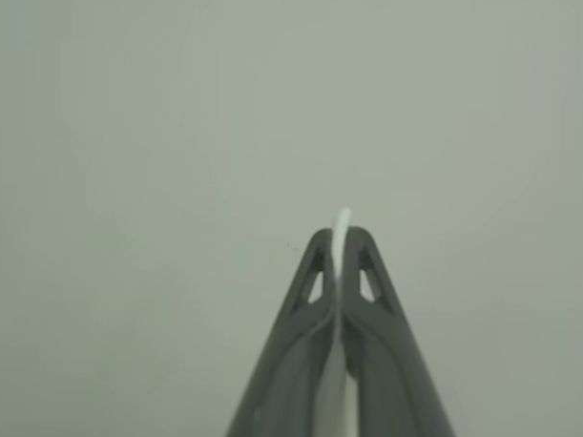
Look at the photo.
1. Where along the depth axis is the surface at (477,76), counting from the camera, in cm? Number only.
32.9
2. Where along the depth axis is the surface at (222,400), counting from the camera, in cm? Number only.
38.6
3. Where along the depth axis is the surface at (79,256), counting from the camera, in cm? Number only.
35.4
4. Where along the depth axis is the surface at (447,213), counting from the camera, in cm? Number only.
34.3
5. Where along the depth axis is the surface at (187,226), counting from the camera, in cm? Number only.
36.2
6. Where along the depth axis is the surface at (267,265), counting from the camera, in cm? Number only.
37.5
